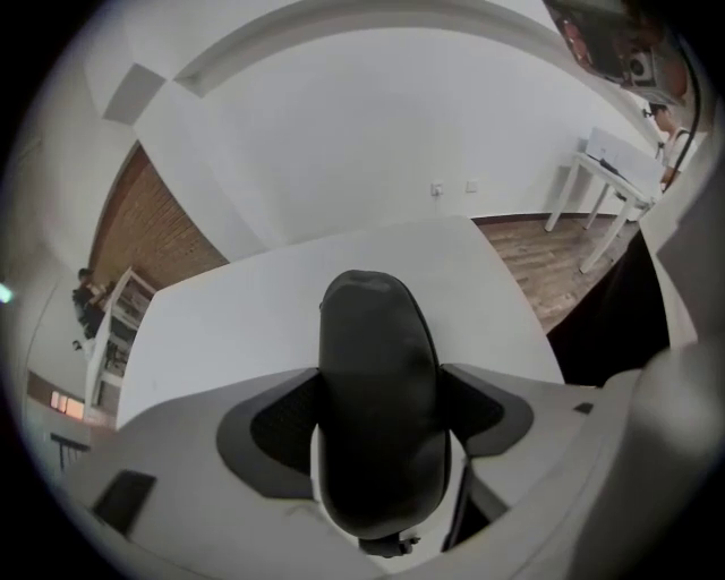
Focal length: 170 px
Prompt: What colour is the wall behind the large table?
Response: The wall is white.

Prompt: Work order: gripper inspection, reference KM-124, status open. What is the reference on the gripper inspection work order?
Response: KM-124

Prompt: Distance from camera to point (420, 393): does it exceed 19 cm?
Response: Nope

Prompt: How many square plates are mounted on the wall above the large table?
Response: Two

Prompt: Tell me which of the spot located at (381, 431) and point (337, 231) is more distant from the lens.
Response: Point (337, 231).

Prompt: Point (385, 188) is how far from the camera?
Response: The depth is 92.6 cm.

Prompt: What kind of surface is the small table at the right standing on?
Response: A wood-look floor

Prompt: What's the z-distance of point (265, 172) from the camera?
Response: I'd say 76.6 cm.

